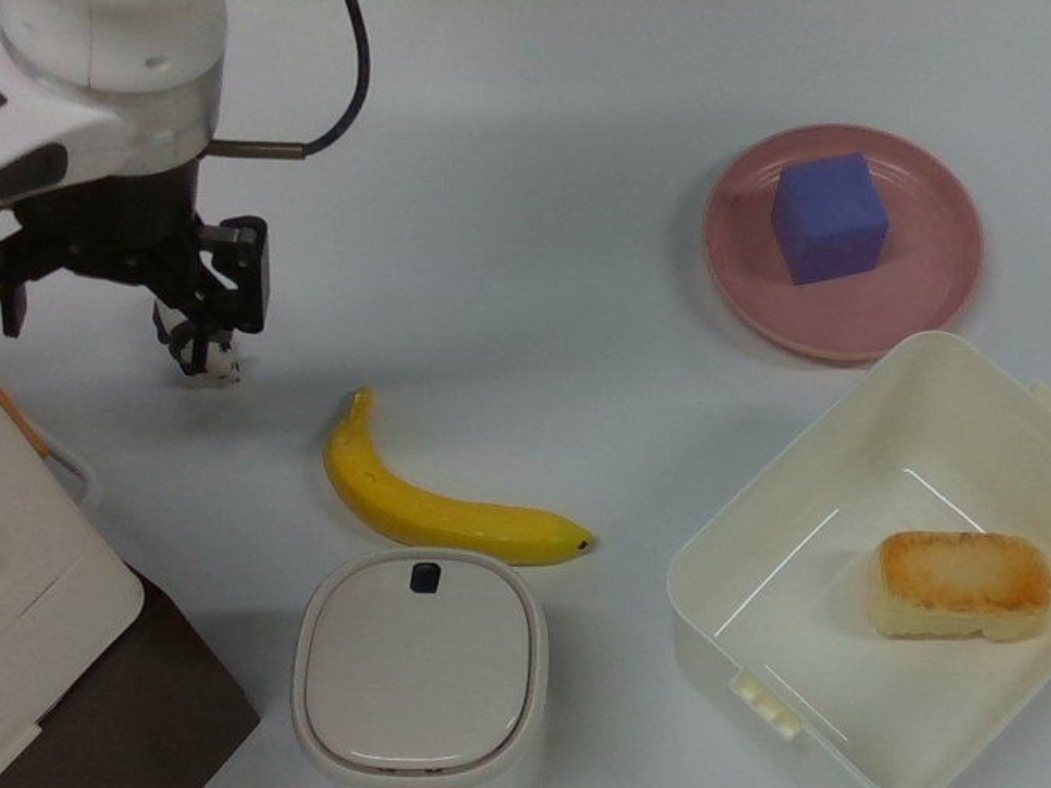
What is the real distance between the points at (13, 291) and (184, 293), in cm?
8.9
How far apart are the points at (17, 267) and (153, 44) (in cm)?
18.4
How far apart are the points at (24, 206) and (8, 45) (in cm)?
11.3
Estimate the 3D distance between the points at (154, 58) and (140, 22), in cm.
1.9
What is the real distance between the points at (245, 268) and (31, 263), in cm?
9.9
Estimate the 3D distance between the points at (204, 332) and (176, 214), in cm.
9.3
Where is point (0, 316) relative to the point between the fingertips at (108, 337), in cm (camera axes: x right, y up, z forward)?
-4.6, 0.8, -2.4
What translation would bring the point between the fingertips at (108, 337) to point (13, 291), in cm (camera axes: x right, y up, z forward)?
-3.1, 1.7, -4.3
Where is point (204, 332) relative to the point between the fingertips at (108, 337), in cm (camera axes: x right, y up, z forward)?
5.8, 0.0, -2.4
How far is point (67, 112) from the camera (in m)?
0.538
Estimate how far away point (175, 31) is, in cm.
53.0
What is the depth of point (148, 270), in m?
0.659
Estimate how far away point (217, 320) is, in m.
0.702
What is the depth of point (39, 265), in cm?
66.1
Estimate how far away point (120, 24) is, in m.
0.514
